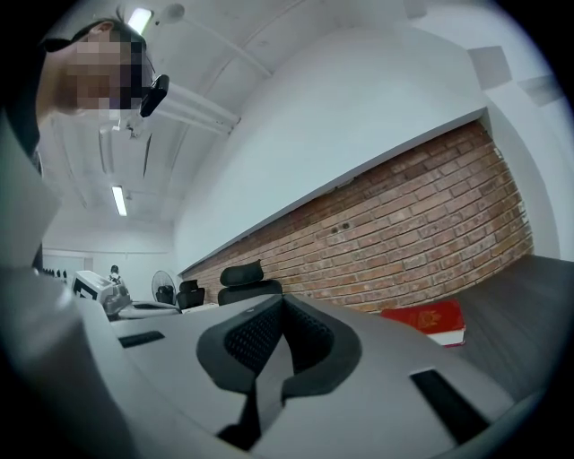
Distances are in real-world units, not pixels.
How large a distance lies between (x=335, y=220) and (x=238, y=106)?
1971mm

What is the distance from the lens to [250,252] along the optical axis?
4.208 ft

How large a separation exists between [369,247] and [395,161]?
50.0 cm

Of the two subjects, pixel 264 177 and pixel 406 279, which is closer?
pixel 406 279

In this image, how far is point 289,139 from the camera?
87.3 centimetres

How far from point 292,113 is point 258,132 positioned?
0.391 meters

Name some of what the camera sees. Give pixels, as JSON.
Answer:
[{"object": "red book", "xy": [429, 318]}]

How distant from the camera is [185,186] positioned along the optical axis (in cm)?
248.1

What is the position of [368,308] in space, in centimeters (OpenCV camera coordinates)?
(46.2, 45.5, 62.6)

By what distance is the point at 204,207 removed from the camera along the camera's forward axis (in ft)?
5.830

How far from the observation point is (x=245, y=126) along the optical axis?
1.282 meters

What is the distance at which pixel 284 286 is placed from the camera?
1.001 metres

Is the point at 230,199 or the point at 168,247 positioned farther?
the point at 168,247

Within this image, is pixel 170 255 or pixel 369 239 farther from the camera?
pixel 170 255

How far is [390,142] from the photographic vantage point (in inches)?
19.17

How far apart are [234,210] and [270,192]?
488 millimetres

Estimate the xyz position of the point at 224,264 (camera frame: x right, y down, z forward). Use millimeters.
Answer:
(-779, 473, 1611)

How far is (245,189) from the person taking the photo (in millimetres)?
1157
